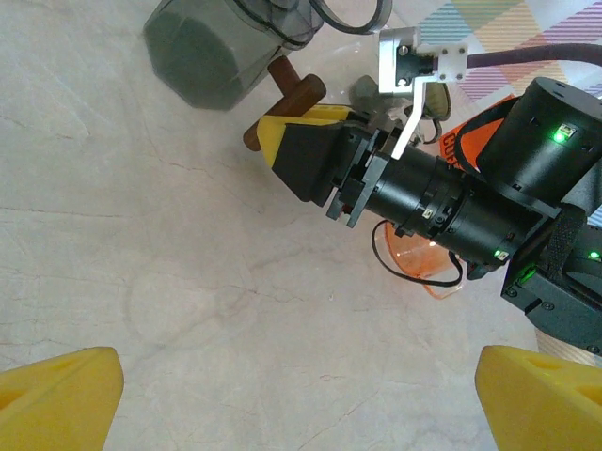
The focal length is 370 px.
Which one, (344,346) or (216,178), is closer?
(216,178)

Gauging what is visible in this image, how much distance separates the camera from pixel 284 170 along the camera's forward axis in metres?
0.263

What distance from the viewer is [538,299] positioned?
226 mm

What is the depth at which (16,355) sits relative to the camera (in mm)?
181

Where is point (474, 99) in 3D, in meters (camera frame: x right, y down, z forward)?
(0.408, -0.291, 0.834)

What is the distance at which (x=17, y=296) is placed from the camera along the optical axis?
188 millimetres

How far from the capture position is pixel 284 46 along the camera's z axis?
0.243 meters

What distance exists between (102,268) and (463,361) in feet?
1.508

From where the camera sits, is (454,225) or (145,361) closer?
(145,361)

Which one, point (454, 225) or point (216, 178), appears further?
point (216, 178)

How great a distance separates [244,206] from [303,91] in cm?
10.2

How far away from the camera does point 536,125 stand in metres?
0.200

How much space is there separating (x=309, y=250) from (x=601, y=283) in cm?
21.1

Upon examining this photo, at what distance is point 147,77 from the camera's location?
0.897 ft

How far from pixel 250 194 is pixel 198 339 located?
12.6 cm

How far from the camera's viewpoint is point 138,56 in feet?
0.895

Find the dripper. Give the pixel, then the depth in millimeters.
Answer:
(206,48), 250 millimeters

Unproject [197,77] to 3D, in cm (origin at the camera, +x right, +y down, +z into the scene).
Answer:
(-7.4, -11.2, 27.5)
